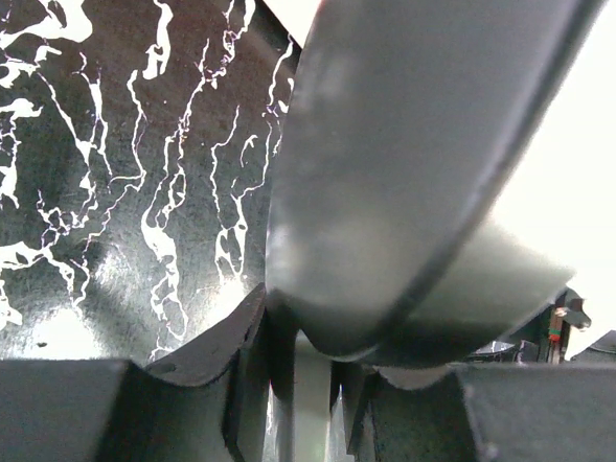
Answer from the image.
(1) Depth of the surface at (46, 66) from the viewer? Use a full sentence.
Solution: Along the camera's viewing axis, the surface at (46, 66) is 22.2 cm out.
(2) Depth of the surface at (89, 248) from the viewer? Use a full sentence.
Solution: Along the camera's viewing axis, the surface at (89, 248) is 23.6 cm out.
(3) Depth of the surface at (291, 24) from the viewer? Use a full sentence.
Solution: Along the camera's viewing axis, the surface at (291, 24) is 31.5 cm out.
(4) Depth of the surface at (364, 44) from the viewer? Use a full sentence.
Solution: Along the camera's viewing axis, the surface at (364, 44) is 7.6 cm out.
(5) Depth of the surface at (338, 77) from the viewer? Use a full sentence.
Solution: Along the camera's viewing axis, the surface at (338, 77) is 8.4 cm out.
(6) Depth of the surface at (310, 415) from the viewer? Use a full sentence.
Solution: Along the camera's viewing axis, the surface at (310, 415) is 9.7 cm out.
